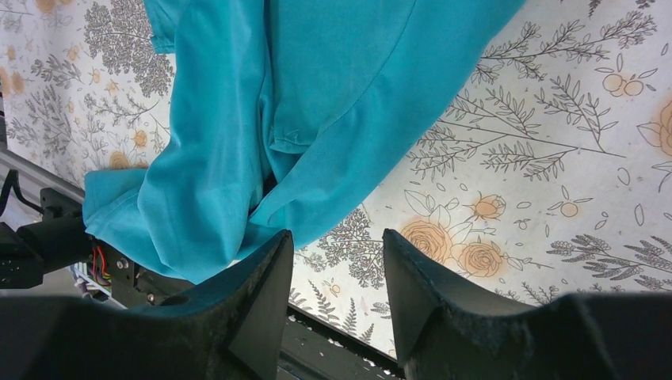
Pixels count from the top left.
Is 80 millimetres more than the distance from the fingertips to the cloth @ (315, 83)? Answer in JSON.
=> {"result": false}
